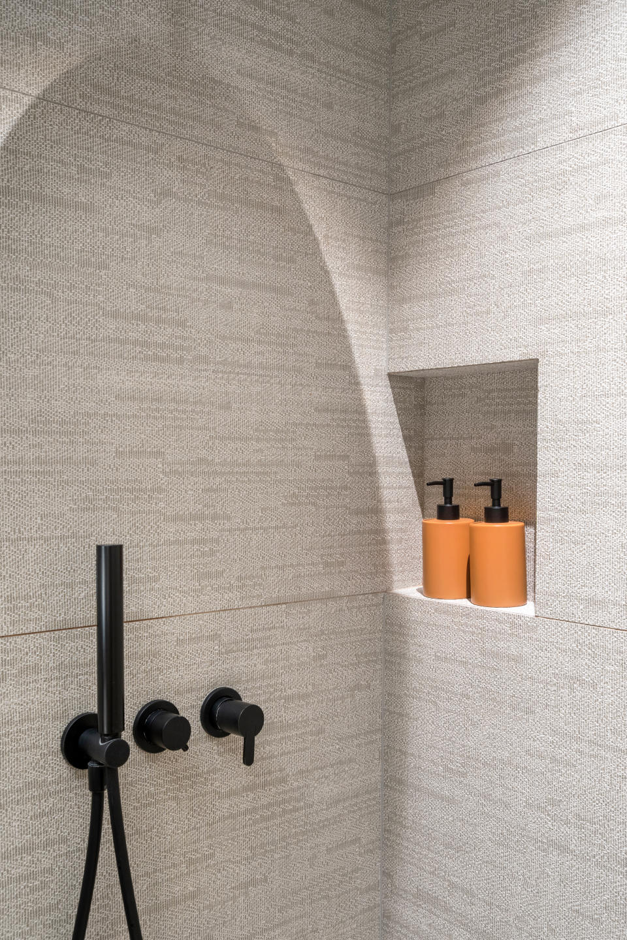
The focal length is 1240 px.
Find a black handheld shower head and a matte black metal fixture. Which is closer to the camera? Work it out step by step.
Black handheld shower head: at (109, 639), depth ≈ 136.8 cm
Matte black metal fixture: at (232, 718), depth ≈ 151.5 cm
Depths: 136.8 < 151.5
Closer: black handheld shower head
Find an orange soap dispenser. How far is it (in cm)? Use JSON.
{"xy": [498, 555], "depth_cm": 161.1}
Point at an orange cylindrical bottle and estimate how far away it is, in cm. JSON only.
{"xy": [445, 549], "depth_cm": 167.4}
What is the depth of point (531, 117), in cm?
156.2
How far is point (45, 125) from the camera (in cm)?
141.2
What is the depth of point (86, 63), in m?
1.442
